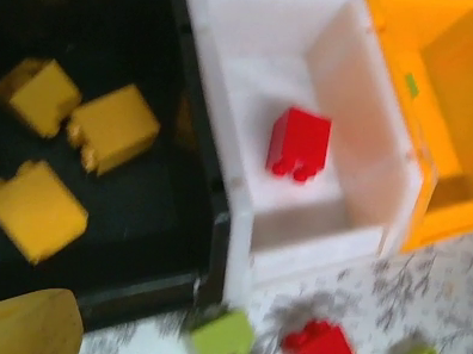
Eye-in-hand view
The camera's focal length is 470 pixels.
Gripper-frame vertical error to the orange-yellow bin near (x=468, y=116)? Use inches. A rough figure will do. down 3
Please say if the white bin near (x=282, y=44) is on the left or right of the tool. left
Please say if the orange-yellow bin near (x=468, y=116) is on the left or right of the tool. right
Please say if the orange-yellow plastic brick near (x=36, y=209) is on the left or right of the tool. left
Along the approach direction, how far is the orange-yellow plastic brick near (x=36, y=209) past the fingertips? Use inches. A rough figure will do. 5
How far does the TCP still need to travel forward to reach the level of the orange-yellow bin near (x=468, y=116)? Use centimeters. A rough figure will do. 29
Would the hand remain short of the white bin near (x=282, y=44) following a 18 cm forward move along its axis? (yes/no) Yes
